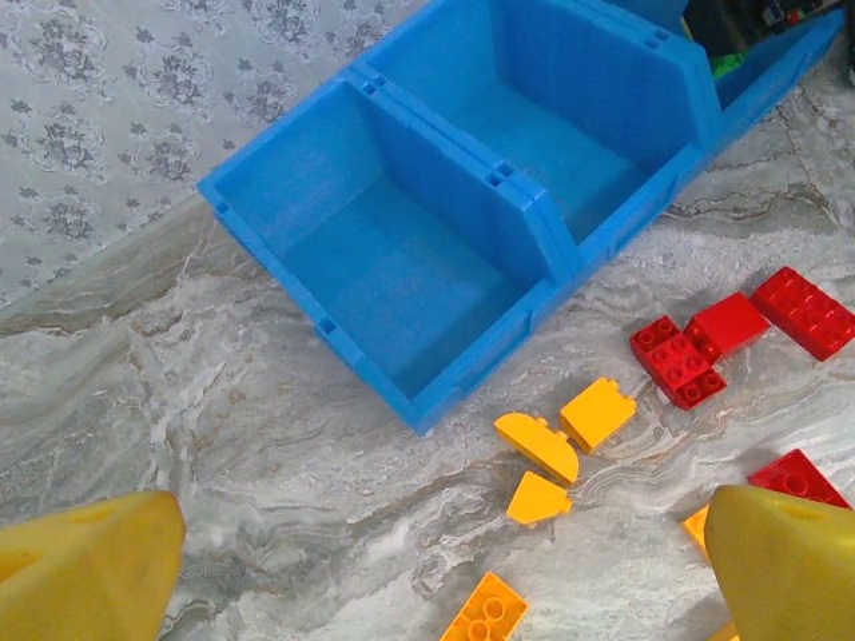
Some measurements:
direction to move the blue tray at (437, 196) to reach the yellow brick at (601, 410), left or right: right
Vertical direction in the photo, the yellow brick at (601, 410) to the blue tray at (437, 196): up.
